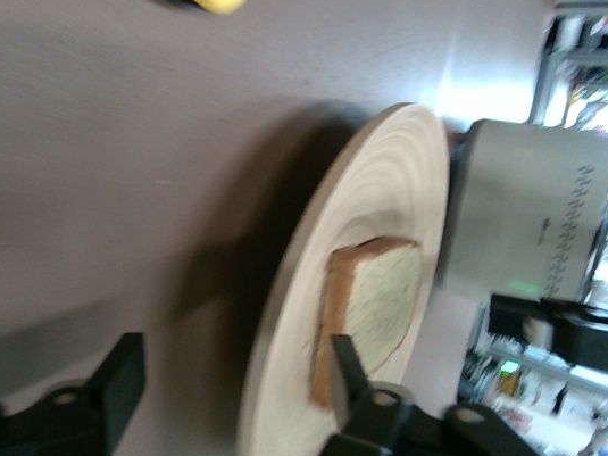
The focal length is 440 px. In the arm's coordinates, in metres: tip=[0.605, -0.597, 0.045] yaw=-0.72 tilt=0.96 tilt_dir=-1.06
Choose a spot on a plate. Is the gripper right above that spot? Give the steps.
Plate: at (385, 185)
Where the gripper would land: (167, 332)
Error right in the image ~ 0.150 m
Error up in the image ~ 0.029 m
Image right, in the arm's axes = (cos(yaw), sin(yaw)) = (cos(-0.72), sin(-0.72)) = (0.752, -0.659)
Image up, in the arm's axes = (-sin(yaw), cos(yaw)) = (0.659, 0.752)
Move = error right * image right + error up * image up = 0.150 * (0.752, -0.659) + 0.029 * (0.659, 0.752) = (0.132, -0.077) m
New position = tip + move = (0.605, -0.597) + (0.132, -0.077) = (0.737, -0.674) m
Length of the move = sqrt(0.132**2 + (-0.077)**2) = 0.153 m
Lined up (within 0.02 m)? 0.153 >= 0.02, so no
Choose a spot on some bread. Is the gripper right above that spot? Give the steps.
Bread: at (375, 276)
Where the gripper would land: (167, 332)
Error right in the image ~ 0.112 m
Error up in the image ~ -0.012 m (measured parallel to the ground, though from here the point appears above the landing spot)
Image right, in the arm's axes = (cos(yaw), sin(yaw)) = (cos(-0.72), sin(-0.72)) = (0.752, -0.659)
Image up, in the arm's axes = (-sin(yaw), cos(yaw)) = (0.659, 0.752)
Move = error right * image right + error up * image up = 0.112 * (0.752, -0.659) + (-0.012) * (0.659, 0.752) = (0.076, -0.083) m
New position = tip + move = (0.605, -0.597) + (0.076, -0.083) = (0.681, -0.680) m
Length of the move = sqrt(0.076**2 + (-0.083)**2) = 0.113 m
Lined up (within 0.02 m)? 0.113 >= 0.02, so no
